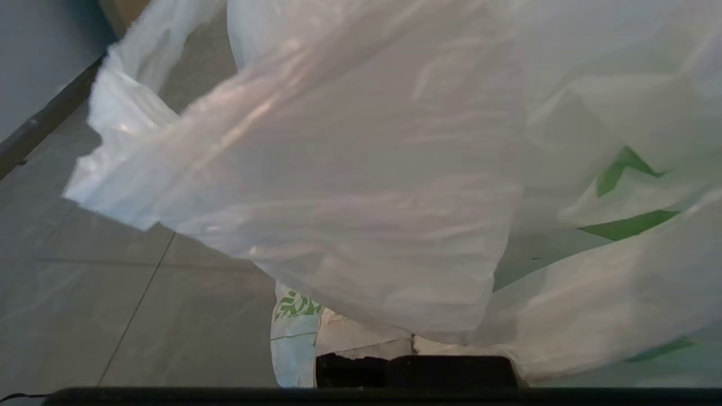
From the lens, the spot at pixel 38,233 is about 91.2 cm away.
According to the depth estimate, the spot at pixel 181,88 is 139.1 cm from the camera.
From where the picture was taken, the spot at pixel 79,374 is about 68.1 cm away.
